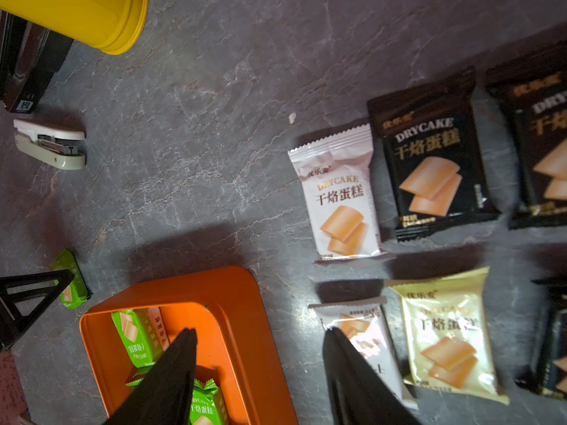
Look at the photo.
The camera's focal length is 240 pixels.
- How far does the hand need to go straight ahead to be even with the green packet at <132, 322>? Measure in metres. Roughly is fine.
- 0.11 m more.
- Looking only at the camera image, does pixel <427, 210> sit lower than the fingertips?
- No.
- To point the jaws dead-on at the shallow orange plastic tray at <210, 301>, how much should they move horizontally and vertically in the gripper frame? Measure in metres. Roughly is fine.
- Move the gripper 0.04 m left and 0.05 m down.
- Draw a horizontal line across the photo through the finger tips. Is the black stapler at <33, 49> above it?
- Yes.
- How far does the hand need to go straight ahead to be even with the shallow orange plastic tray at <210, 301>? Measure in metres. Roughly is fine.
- 0.07 m more.
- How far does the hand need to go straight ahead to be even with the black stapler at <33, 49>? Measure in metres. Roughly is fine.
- 0.24 m more.
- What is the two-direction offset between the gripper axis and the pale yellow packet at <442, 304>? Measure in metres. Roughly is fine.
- Aligning the claw with the pale yellow packet at <442, 304> in the gripper's frame takes 0.11 m right and 0.03 m down.
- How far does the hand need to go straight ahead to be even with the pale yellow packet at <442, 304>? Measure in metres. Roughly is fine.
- 0.05 m more.
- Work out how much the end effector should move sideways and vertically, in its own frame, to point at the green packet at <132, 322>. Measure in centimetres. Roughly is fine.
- To center the green packet at <132, 322> on the tool axis, the gripper moves 13 cm left and 13 cm down.
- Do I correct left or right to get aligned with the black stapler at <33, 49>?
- Pretty sure it's left.
